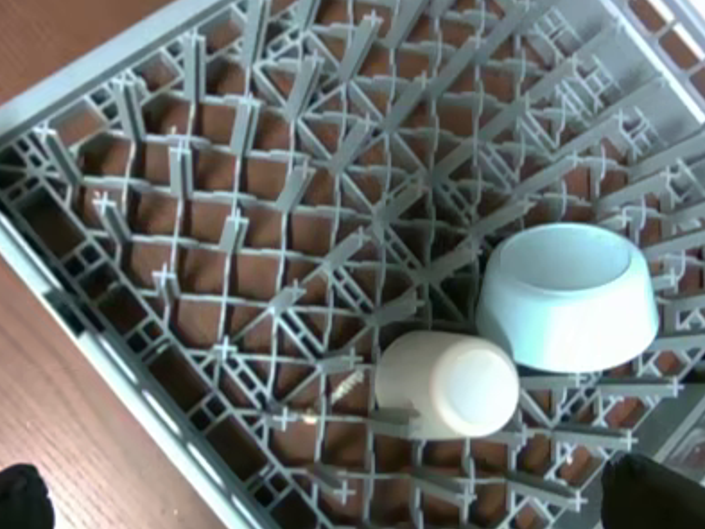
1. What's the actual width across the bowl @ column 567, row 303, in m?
Somewhere near 0.11 metres.
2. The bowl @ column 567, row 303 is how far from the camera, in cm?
Estimated at 36 centimetres.
